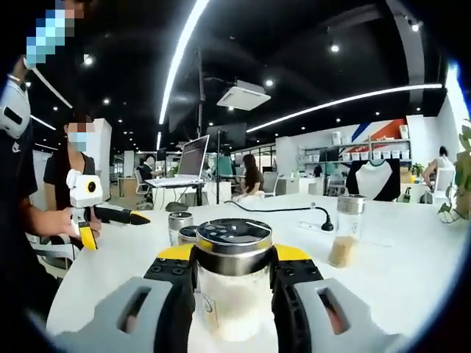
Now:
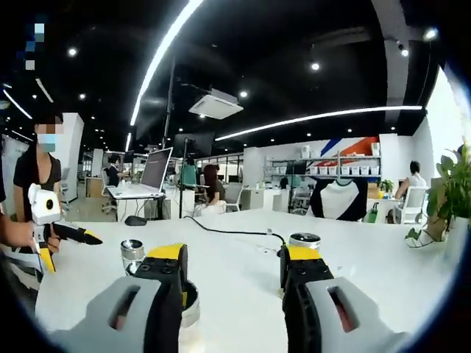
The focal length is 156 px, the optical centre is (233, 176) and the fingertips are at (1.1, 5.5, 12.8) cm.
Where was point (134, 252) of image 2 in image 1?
[182, 221]
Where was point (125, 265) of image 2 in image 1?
[171, 239]
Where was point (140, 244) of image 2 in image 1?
[189, 215]
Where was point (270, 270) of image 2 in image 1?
[314, 244]
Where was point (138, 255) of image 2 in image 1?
[186, 225]
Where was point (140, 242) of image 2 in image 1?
[190, 213]
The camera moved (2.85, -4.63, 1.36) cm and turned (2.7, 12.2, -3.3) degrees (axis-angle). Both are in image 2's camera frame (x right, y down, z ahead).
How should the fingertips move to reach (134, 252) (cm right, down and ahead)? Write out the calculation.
In image 1: (182, 221)
Lens distortion: too large to triangulate
Depth ≈ 19.3 cm
Right of the camera ≈ -16.2 cm
Down from the camera ≈ 12.5 cm
Offset = (right, down, depth) − fingertips = (-16.2, 12.5, 19.3) − (1.1, 5.5, 12.8) = (-17.3, 7.0, 6.5) cm
If I closed now, would that point be between the fingertips? no
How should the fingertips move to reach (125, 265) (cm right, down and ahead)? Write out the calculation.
In image 1: (171, 239)
Lens distortion: too large to triangulate
Depth ≈ 18.4 cm
Right of the camera ≈ -18.4 cm
Down from the camera ≈ 15.3 cm
Offset = (right, down, depth) − fingertips = (-18.4, 15.3, 18.4) − (1.1, 5.5, 12.8) = (-19.5, 9.8, 5.6) cm
If I closed now, would that point be between the fingertips? no
